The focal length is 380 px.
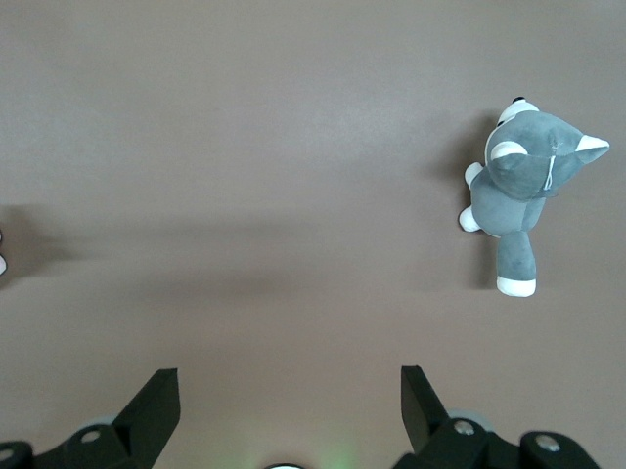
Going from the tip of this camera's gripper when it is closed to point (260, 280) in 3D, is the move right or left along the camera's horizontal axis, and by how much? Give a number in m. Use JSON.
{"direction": "left", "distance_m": 0.082}

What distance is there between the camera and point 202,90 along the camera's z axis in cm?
58.6

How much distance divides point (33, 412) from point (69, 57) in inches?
24.29

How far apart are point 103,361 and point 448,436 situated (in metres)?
0.717

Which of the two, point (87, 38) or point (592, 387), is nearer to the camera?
point (87, 38)

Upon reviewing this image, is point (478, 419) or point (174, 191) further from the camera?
point (478, 419)

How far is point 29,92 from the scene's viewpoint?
1.902 ft

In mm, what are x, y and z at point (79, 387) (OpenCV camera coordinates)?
(-422, 271, 671)

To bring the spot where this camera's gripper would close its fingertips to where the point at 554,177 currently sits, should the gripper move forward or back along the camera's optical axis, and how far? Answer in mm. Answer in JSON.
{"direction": "forward", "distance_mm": 307}

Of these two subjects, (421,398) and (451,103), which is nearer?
(421,398)

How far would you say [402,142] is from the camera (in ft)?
1.988

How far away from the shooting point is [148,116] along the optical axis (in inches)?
23.26

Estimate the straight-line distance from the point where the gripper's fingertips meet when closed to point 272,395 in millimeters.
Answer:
570

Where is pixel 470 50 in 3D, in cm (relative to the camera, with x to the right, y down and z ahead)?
(24.1, -28.9, 58.3)

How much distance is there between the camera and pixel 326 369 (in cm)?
67.5

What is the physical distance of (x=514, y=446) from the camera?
0.103m

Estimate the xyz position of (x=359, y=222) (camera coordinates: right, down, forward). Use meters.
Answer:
(0.073, -0.023, 0.628)

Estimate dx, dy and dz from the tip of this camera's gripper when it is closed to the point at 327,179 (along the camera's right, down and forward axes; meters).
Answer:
(0.030, -0.152, 0.451)

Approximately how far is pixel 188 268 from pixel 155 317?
0.352 ft

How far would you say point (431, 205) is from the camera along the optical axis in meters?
0.625

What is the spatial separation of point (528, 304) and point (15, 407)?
3.059 feet

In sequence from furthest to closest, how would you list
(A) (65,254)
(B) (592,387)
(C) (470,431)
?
(B) (592,387), (A) (65,254), (C) (470,431)

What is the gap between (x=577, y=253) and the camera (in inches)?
25.34

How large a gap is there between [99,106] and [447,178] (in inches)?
22.24

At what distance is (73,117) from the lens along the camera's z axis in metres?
0.588

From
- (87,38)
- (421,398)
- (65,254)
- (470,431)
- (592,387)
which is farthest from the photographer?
(592,387)

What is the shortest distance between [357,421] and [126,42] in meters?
0.745
